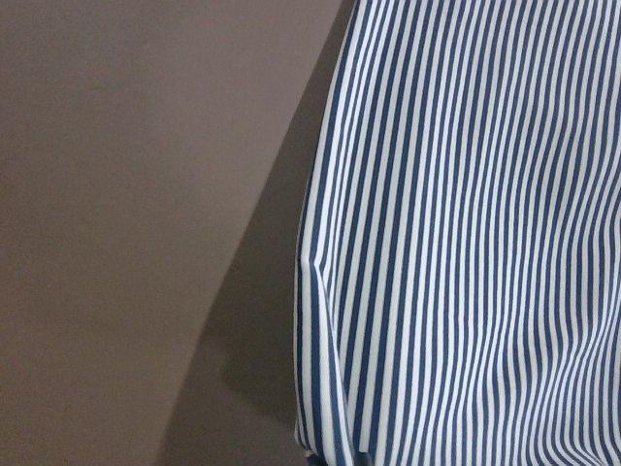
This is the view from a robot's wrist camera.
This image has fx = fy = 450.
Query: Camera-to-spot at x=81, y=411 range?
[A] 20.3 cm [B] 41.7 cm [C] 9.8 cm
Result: [A]
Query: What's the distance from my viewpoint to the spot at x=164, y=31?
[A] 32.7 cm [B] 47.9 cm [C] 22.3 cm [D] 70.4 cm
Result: [C]
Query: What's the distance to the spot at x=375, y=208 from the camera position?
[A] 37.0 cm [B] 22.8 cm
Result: [B]
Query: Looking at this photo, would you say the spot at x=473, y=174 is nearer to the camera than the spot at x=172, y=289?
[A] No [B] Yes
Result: [A]
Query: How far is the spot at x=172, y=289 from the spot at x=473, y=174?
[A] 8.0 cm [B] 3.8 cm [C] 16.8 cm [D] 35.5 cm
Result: [C]
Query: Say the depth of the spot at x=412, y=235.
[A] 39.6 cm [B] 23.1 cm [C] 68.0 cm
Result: [B]
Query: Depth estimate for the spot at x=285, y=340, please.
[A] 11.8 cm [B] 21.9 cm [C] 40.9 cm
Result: [B]
